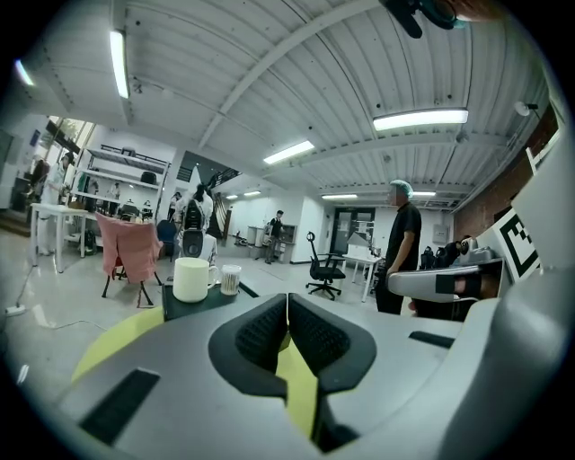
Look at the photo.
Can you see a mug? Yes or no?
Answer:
Yes
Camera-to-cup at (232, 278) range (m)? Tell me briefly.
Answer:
It's roughly 0.37 m from the lens.
